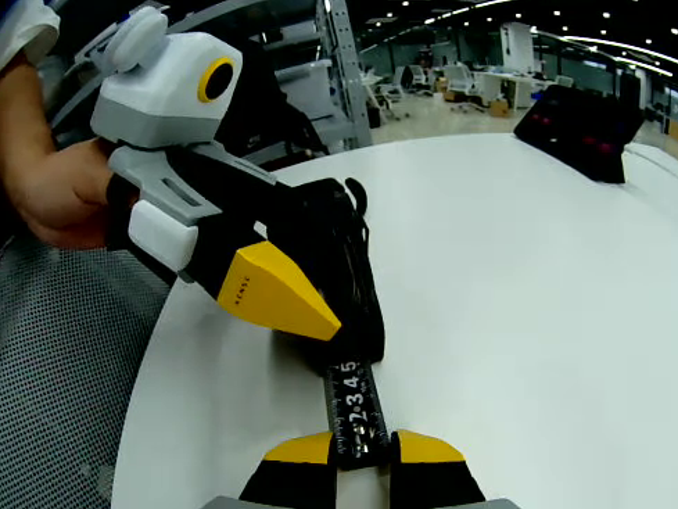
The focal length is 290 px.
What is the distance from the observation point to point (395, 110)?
368.5cm

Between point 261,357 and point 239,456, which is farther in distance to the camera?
point 261,357

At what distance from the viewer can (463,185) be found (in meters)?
0.304

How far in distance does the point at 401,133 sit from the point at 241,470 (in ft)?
10.217

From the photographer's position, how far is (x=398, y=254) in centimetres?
22.6

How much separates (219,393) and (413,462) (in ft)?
0.421

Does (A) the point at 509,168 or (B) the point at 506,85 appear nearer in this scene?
(A) the point at 509,168

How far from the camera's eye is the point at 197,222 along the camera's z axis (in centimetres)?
9.8

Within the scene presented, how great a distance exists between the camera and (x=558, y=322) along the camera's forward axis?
5.57 inches

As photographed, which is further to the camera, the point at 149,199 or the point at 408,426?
the point at 408,426

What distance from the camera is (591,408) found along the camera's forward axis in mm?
93

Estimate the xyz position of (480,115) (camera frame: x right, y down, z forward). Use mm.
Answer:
(1773, -1863, 3197)

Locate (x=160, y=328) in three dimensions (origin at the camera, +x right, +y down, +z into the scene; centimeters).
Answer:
(-15.7, 5.9, 21.5)

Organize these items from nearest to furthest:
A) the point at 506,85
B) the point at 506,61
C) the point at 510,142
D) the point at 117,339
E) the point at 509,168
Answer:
the point at 117,339 < the point at 509,168 < the point at 510,142 < the point at 506,85 < the point at 506,61

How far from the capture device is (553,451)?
0.085m

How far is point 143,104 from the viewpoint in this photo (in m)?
0.098

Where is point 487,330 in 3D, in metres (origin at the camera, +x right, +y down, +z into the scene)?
(0.087, 0.044, 0.152)

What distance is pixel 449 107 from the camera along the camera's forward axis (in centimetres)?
357.6

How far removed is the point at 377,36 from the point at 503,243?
5644 mm

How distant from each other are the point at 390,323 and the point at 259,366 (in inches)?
3.33

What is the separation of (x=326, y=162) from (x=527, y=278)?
35.1 centimetres

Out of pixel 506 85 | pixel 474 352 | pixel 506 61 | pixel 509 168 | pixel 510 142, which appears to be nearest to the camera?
pixel 474 352

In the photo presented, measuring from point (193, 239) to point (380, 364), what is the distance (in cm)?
11.4
